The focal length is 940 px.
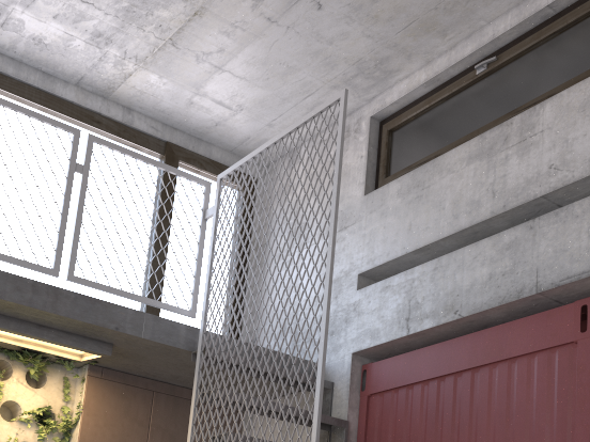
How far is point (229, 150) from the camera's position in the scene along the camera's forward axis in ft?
25.6

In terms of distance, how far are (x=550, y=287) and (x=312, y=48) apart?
2485mm

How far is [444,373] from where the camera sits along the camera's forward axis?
546cm

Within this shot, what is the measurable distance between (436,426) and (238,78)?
288cm

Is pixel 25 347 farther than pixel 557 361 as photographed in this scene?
Yes

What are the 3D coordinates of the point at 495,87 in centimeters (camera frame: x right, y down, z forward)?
(123, -80, 597)

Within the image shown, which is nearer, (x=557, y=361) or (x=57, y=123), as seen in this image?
(x=557, y=361)

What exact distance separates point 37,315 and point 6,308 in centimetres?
17

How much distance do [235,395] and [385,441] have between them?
1.10 metres

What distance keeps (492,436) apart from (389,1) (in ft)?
8.79

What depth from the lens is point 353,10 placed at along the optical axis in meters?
6.11

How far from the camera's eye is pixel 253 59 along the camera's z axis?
668 cm

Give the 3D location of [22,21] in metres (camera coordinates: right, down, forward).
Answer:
(-1.73, -1.23, 6.61)

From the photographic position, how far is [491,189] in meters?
5.52

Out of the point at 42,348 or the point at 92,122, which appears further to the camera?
the point at 92,122

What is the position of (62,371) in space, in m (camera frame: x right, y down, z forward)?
(-1.58, 1.01, 6.42)

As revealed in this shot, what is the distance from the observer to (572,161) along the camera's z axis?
5.04m

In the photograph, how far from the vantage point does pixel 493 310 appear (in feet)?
17.1

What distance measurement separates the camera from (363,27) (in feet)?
20.5

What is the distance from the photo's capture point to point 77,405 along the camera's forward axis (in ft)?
20.7

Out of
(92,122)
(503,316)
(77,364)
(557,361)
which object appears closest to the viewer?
(557,361)

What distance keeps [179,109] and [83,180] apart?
1.65 metres

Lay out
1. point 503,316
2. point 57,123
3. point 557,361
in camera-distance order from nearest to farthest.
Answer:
1. point 557,361
2. point 503,316
3. point 57,123
